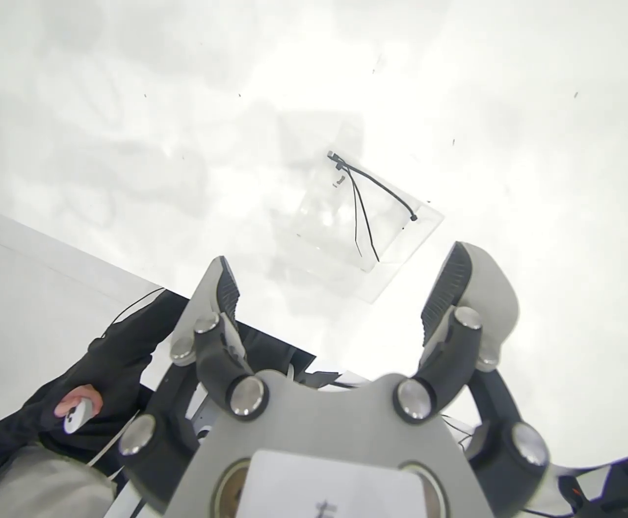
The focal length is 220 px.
> In the actual world, pixel 76,378 is how far from pixel 319,38? (in centimetres)
~93.6 centimetres
> In the actual world, pixel 154,264 is how far from pixel 286,198? (in centimetres)
~18.0 centimetres
> In the actual world, pixel 309,425 is how far from pixel 344,61? (in centimetres)
~20.0 centimetres
> Between pixel 319,38 and pixel 286,198, which is nearer the lens?
Pixel 319,38
